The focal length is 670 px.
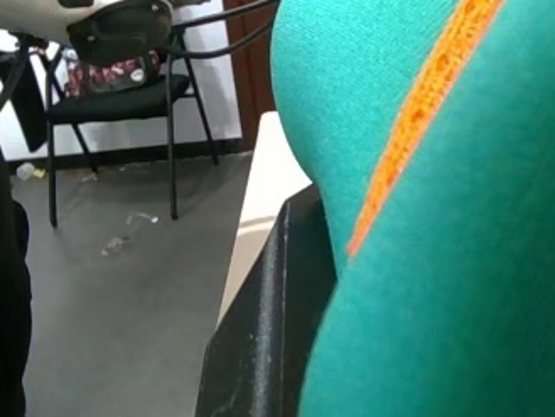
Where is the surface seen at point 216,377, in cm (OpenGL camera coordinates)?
(-0.6, -1.7, -7.0)

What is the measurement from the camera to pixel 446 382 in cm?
5.2

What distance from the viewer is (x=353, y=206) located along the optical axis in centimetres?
7.0

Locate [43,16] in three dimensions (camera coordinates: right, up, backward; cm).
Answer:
(-12.8, 10.5, -36.2)

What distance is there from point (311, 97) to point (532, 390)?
4.2cm

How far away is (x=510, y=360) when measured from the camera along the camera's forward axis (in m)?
0.05

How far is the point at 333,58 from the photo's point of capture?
3.01 inches

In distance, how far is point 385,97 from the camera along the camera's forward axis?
2.67 inches

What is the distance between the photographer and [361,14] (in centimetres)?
7.4

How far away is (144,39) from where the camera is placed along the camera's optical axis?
40.2 centimetres

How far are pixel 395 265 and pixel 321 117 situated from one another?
0.092ft

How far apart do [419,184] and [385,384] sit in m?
0.02

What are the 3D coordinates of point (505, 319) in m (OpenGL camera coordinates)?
(0.018, -0.009, -0.051)

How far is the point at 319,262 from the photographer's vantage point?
0.07 metres

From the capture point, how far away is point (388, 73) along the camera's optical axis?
6.8 centimetres

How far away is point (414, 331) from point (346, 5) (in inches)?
1.62

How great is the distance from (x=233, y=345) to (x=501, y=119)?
0.04 meters
